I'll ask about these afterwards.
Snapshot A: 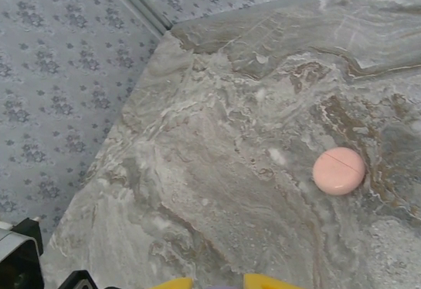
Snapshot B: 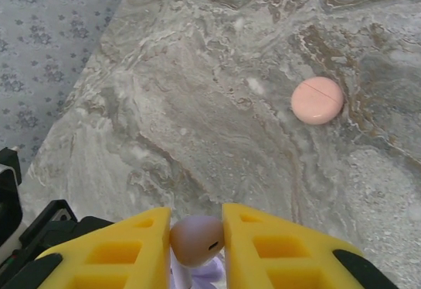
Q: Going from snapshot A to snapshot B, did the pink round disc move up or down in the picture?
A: up
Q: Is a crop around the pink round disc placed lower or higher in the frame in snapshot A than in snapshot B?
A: lower
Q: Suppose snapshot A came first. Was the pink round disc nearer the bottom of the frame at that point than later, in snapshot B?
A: yes
